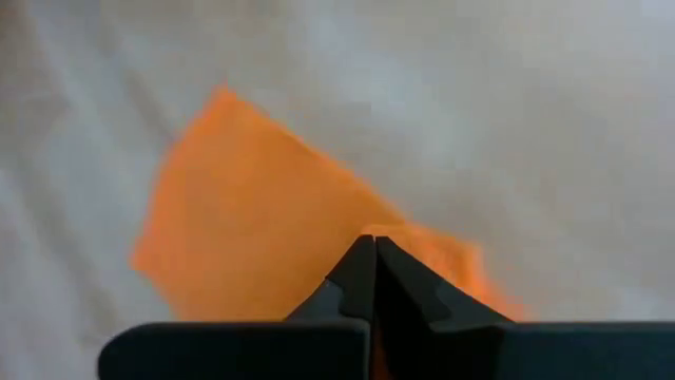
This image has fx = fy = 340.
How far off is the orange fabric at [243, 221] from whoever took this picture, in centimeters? approx. 13.3 cm
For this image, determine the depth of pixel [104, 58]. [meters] approx. 0.164 m
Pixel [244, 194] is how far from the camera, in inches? approx. 5.2 in
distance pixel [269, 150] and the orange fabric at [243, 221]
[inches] approx. 1.2 in
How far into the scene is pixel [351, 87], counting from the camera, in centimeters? approx. 12.1 cm
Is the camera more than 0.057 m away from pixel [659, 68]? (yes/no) yes
